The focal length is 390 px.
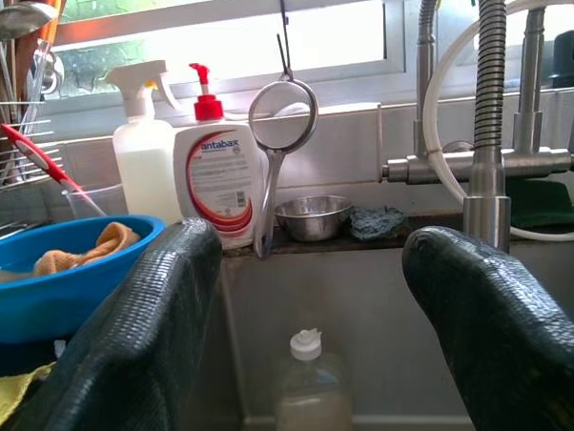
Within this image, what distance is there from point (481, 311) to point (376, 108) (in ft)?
1.23

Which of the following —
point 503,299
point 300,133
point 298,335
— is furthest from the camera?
point 300,133

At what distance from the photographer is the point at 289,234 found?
16.02 inches

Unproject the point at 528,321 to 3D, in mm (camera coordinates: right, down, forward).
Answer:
(38, 17, 59)

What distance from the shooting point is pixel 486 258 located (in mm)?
73

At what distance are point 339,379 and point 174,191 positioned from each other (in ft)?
0.84

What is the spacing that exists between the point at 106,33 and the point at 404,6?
0.36 meters

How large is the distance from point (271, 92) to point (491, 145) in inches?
10.48

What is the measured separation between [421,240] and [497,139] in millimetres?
140

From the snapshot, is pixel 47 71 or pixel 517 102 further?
pixel 47 71

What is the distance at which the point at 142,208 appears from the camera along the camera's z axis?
42.2 cm

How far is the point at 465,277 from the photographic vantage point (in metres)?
0.07

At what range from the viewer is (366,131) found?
1.373 ft

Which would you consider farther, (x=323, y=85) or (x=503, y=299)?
(x=323, y=85)

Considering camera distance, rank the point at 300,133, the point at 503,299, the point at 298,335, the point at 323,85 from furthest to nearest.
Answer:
the point at 323,85 > the point at 300,133 > the point at 298,335 > the point at 503,299

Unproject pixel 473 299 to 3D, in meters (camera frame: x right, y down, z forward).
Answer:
(0.035, 0.016, 0.071)

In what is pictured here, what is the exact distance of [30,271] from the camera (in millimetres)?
328

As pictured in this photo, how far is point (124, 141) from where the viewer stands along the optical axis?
1.332 feet

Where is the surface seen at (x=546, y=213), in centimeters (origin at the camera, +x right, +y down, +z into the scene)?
(25.5, -0.2, 36.7)

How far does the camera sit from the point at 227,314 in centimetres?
42.4

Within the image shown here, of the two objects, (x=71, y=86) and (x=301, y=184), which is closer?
(x=301, y=184)

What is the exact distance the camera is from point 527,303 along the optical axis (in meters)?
0.06

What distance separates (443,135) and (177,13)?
0.33 meters
